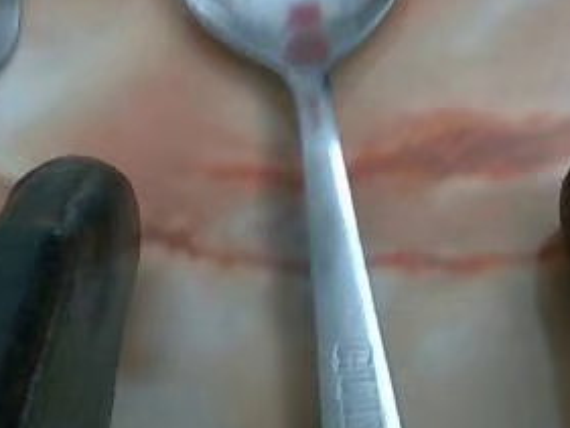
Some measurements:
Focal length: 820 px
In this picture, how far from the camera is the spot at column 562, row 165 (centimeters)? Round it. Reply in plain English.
Maybe 11 cm.
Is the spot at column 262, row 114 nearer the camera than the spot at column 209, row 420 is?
No
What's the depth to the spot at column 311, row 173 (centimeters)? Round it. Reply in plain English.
It's 11 cm away.
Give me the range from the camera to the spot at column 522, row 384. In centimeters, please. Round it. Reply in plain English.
Its depth is about 10 cm.
